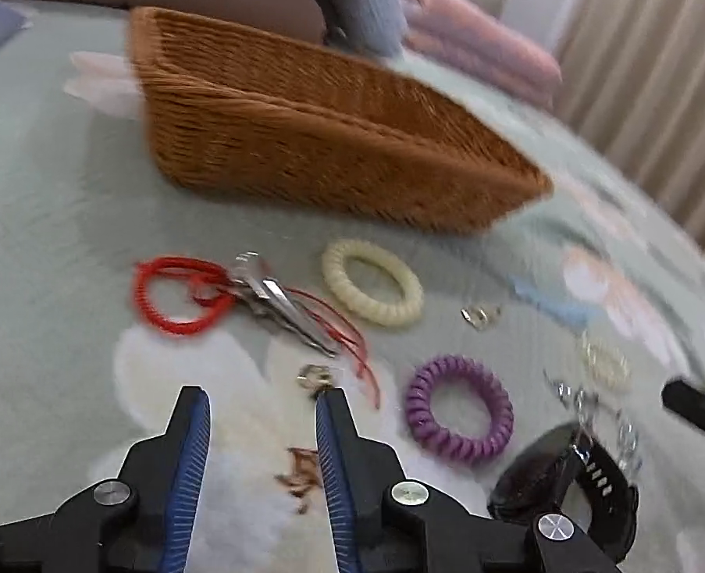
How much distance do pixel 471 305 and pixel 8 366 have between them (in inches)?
9.06

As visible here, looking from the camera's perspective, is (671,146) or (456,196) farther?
(671,146)

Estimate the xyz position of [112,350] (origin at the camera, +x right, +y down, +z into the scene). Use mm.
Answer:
(-81, 22, 148)

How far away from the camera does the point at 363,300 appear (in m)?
0.22

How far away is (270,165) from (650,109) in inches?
80.35

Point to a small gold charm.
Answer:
(299, 468)

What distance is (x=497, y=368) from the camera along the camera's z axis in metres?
0.24

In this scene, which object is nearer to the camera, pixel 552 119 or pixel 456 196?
pixel 456 196

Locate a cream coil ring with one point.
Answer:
(373, 282)

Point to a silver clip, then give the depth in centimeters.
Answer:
(279,300), 19.3 centimeters

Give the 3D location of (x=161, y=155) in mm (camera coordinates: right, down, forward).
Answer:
(-96, -68, 227)

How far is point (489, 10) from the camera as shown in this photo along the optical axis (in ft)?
5.98

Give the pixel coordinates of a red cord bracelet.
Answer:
(178,293)

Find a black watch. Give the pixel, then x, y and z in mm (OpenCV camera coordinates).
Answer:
(557,489), at (74, 69, 146)

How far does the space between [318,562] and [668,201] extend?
199.4cm

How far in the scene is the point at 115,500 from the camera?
2.79 inches

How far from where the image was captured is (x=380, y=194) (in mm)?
279

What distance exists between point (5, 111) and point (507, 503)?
0.34 m

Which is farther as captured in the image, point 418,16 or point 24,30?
point 418,16

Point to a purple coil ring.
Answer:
(461, 419)

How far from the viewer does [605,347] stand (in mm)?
313

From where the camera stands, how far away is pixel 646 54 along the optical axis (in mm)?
1625

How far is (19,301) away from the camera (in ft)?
0.47
